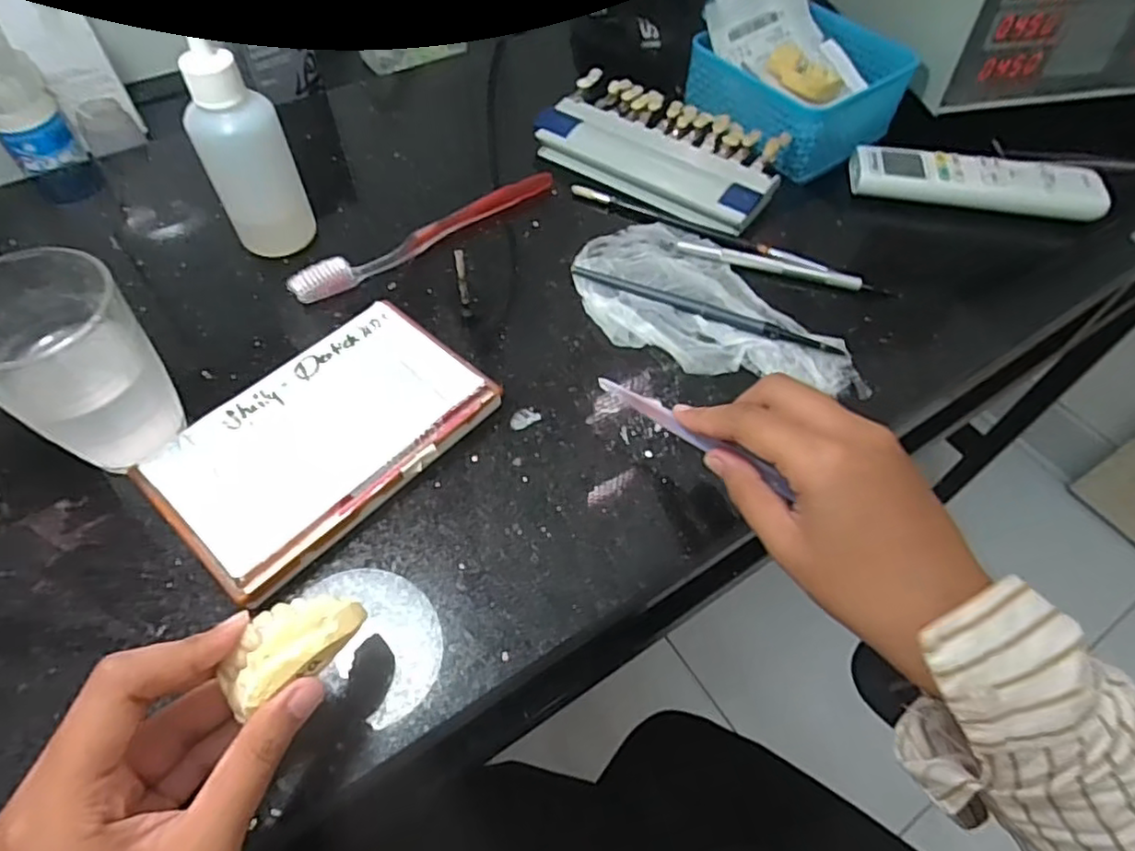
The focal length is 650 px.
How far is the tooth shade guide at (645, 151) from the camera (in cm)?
46.2
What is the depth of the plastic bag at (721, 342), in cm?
38.4
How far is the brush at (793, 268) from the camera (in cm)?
41.0
